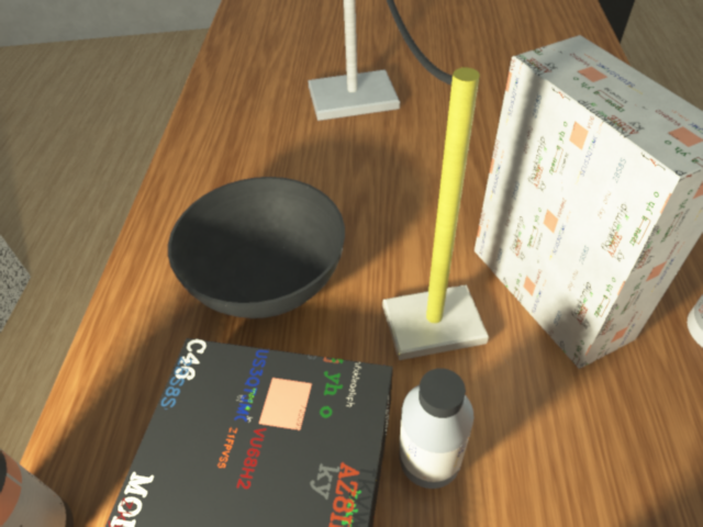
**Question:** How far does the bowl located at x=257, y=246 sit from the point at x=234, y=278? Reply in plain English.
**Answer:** The distance of the point at x=234, y=278 from the bowl located at x=257, y=246 is about 46 millimetres.

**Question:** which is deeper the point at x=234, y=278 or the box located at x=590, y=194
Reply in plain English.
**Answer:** Ranking the point at x=234, y=278 and the box located at x=590, y=194 by depth, the farther comes out as the point at x=234, y=278.

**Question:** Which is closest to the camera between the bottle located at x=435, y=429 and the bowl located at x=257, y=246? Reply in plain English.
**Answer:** Checking the bottle located at x=435, y=429 against the bowl located at x=257, y=246, the one with less depth is the bottle.

